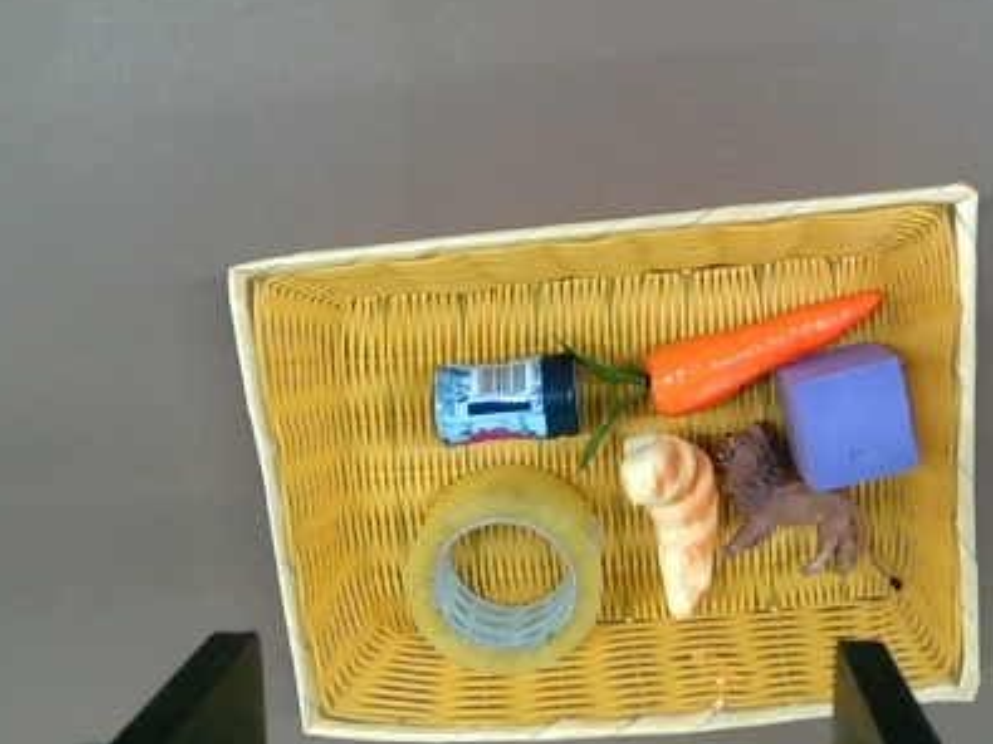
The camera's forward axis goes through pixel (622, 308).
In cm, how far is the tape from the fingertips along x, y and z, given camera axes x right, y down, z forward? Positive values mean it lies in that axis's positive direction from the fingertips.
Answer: (-6.2, 13.1, 39.8)
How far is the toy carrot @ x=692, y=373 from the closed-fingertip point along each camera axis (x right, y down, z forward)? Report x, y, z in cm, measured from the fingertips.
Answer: (4.9, -2.4, 37.2)
